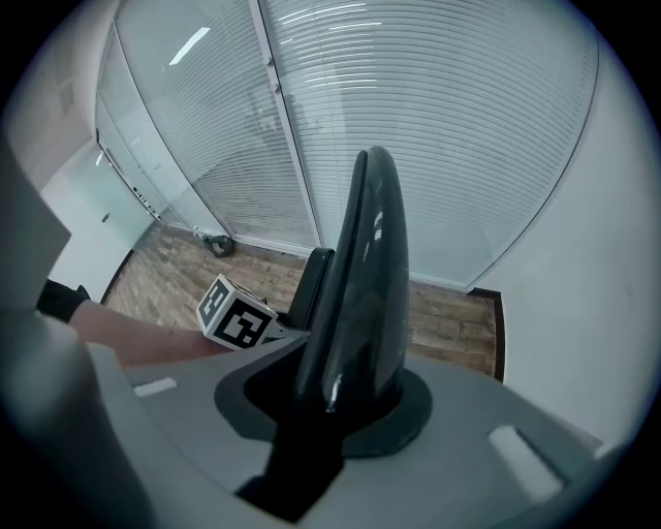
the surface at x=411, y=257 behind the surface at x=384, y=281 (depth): 0.841 meters
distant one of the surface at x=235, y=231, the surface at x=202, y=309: The surface at x=235, y=231
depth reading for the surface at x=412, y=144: 0.435 meters
